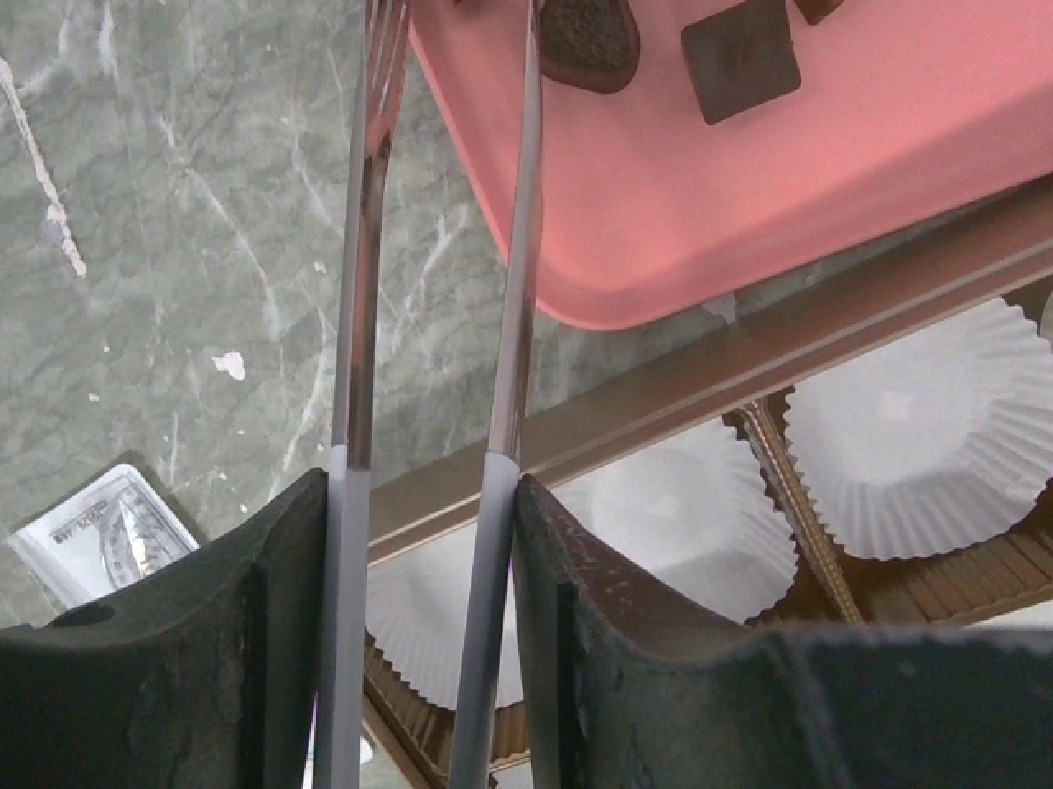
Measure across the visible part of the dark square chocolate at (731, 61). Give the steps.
Real size: about 2.7 cm
Edges: (691, 78), (790, 37)
Size in the image = sqrt((790 - 691)^2 + (78 - 37)^2) = 107 px
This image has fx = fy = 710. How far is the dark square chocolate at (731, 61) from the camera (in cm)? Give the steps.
Distance from the camera = focal length * real size / size in the image = 710 * 2.7 / 107 = 17.9 cm
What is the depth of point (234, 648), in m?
0.08
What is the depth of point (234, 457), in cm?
28.5
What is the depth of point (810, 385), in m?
0.22
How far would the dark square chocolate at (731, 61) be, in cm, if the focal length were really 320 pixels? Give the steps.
Distance from the camera = focal length * real size / size in the image = 320 * 2.7 / 107 = 8.1 cm
